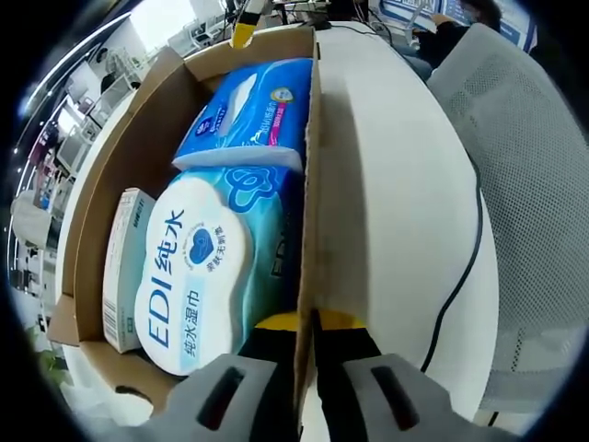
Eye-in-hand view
Query: What's the range from the camera to point (205, 191)? (Unit: cm)
Result: 8.9
Query: What is the depth value of point (284, 86)? (Unit: cm)
Result: 11.5
Query: Pick the nearer of point (276, 324) and point (390, 145).
Result: point (276, 324)
